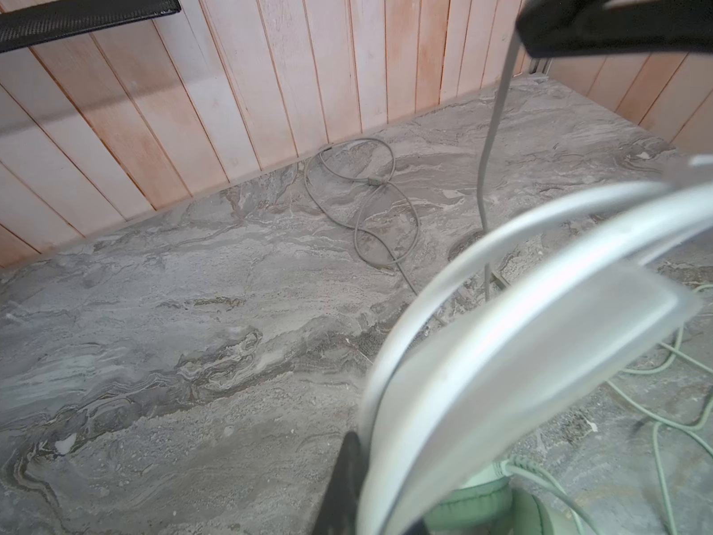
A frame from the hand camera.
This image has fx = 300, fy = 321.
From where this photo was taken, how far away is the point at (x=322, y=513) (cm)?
6.3 centimetres
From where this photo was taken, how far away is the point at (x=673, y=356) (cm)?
33.0 centimetres
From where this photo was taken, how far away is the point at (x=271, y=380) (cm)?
35.5 centimetres
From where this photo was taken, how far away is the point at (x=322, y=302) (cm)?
40.8 centimetres
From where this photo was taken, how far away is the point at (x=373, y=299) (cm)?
40.4 centimetres
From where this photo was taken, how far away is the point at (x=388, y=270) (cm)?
42.8 centimetres
